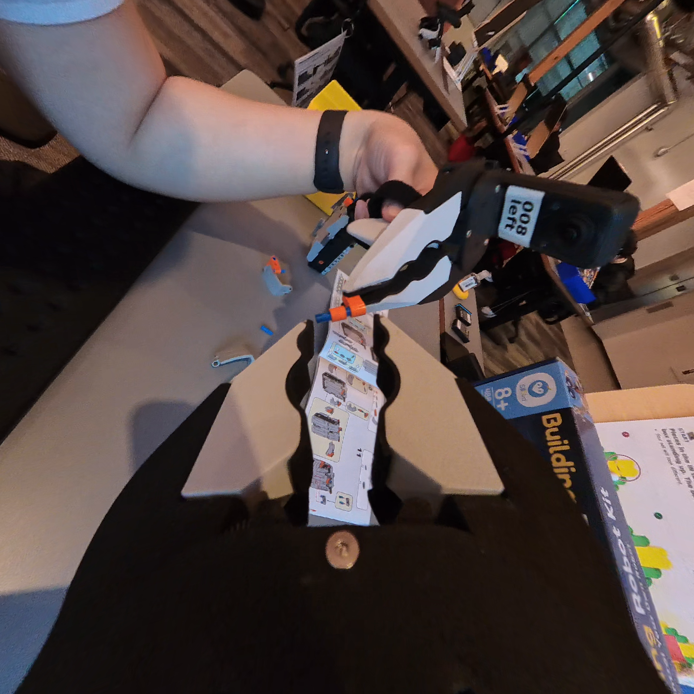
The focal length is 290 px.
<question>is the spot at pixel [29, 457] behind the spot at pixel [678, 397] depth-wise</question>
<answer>no</answer>
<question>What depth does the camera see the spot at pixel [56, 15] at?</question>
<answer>roughly 18.4 cm</answer>
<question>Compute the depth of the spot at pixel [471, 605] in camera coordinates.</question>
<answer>roughly 4.4 cm</answer>
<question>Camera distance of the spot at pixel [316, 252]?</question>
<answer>roughly 43.2 cm</answer>
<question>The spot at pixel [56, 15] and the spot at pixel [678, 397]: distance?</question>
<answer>roughly 66.6 cm</answer>
